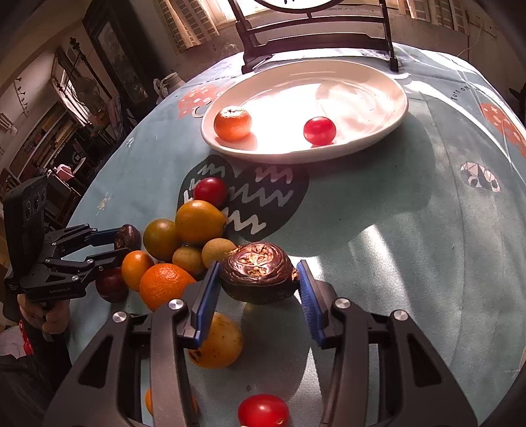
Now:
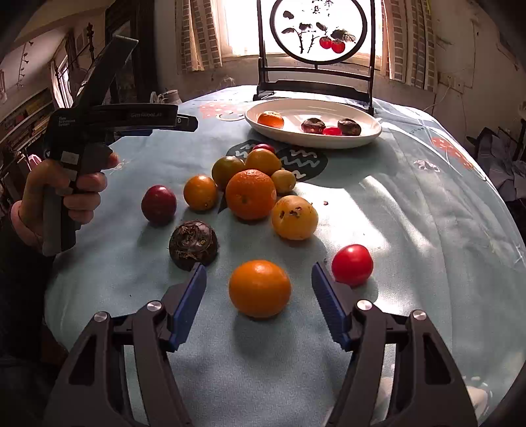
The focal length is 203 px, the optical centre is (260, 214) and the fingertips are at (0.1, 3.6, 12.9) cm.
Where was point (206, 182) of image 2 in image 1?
[139, 260]
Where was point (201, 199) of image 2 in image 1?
[136, 284]
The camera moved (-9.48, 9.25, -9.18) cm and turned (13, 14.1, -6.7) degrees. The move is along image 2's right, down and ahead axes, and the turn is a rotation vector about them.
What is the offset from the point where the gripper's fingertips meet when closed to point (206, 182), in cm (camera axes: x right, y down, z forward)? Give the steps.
Match in image 1: (139, 260)
Lens distortion: too large to triangulate
Depth by eye ≈ 19.7 cm
Right of the camera ≈ -5.4 cm
Down from the camera ≈ -3.3 cm
Offset = (right, down, depth) − fingertips = (-5.4, -3.3, 19.7) − (0.1, 3.6, 12.9) = (-5.5, -6.9, 6.8) cm
Is that point where the fingertips would close? no
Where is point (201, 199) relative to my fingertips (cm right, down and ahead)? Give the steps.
Match in image 1: (136, 284)
Lens distortion: too large to triangulate
Depth by eye ≈ 19.3 cm
Right of the camera ≈ -5.8 cm
Down from the camera ≈ -1.5 cm
Offset = (right, down, depth) − fingertips = (-5.8, -1.5, 19.3) − (0.1, 3.6, 12.9) = (-5.9, -5.1, 6.4) cm
Is that point where the fingertips would close? no
